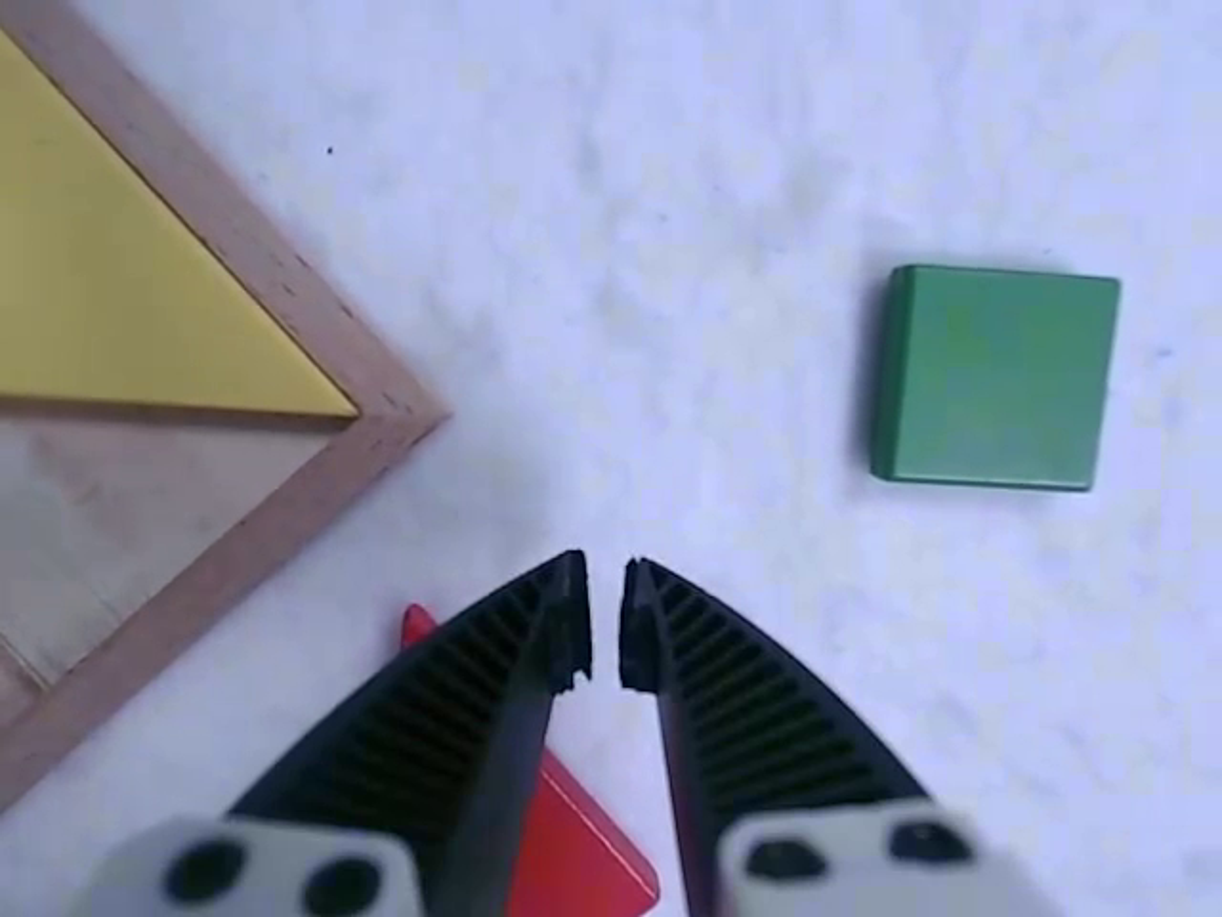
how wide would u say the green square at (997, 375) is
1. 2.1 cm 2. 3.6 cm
2

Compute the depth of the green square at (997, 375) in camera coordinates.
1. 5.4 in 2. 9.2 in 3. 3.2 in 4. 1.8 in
1

